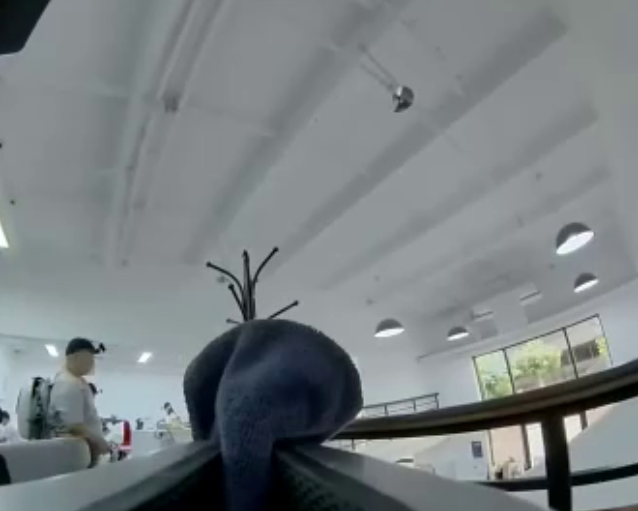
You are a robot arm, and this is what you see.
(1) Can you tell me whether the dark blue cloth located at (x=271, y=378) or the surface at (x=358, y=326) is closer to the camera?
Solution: the dark blue cloth located at (x=271, y=378)
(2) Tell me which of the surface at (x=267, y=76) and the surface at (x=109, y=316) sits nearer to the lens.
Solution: the surface at (x=267, y=76)
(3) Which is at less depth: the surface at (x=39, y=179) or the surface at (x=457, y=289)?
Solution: the surface at (x=39, y=179)
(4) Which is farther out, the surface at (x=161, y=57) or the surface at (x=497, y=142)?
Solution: the surface at (x=497, y=142)
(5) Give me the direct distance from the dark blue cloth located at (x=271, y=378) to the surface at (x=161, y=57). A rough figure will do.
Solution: 11ft
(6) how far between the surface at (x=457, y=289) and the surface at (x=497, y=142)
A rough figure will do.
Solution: 12ft
